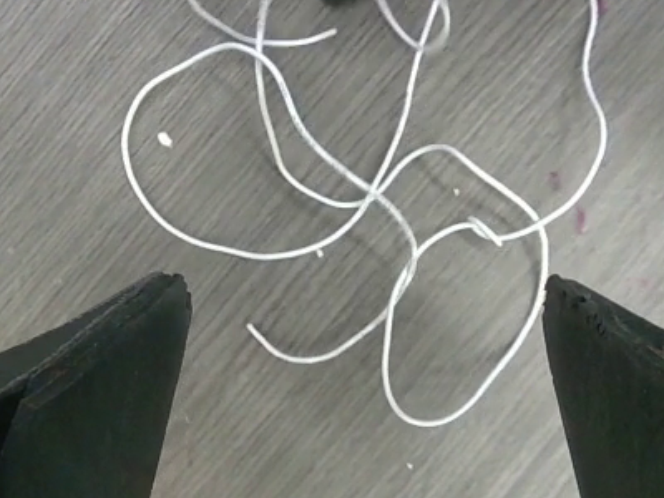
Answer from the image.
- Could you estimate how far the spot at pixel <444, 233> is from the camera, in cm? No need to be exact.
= 21
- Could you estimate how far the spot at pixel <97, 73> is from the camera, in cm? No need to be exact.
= 21
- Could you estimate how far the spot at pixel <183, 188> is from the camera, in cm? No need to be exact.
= 21
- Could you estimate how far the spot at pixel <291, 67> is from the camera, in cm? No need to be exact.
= 21
